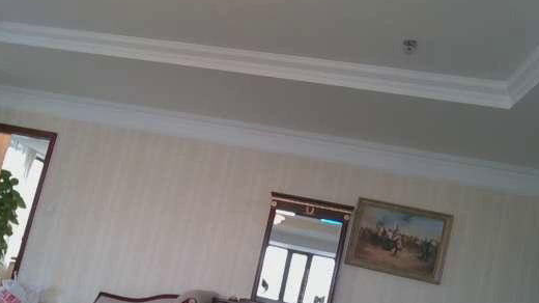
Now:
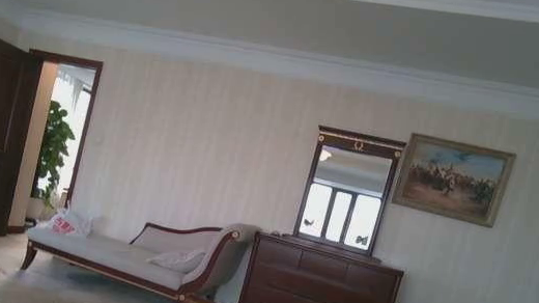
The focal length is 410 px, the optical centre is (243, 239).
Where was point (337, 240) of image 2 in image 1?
[295, 302]
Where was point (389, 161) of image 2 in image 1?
[339, 224]
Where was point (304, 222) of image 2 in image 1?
[261, 286]
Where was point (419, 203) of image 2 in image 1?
[370, 264]
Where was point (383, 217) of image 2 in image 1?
[337, 278]
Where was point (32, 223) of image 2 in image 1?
out of view
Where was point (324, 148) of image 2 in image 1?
[278, 213]
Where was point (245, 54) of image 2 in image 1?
[198, 126]
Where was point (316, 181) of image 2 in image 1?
[272, 243]
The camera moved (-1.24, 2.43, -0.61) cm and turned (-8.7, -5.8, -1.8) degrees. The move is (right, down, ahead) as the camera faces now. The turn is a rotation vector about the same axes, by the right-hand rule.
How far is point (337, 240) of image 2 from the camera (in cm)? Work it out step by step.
Match in image 1: (295, 302)
Lens distortion: small
With the camera's turn undone = (295, 302) rotated by (8.7, 5.8, 1.8) degrees = (336, 242)
Parallax in y = 242 - 240 = 2 px, too small to triangulate
Estimated depth ≈ 354.6 cm
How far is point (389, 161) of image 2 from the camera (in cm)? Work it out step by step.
Match in image 1: (339, 224)
Lens distortion: small
With the camera's turn undone = (339, 224) rotated by (8.7, 5.8, 1.8) degrees = (388, 163)
Parallax in y = 163 - 161 = 2 px, too small to triangulate
Estimated depth ≈ 343.1 cm
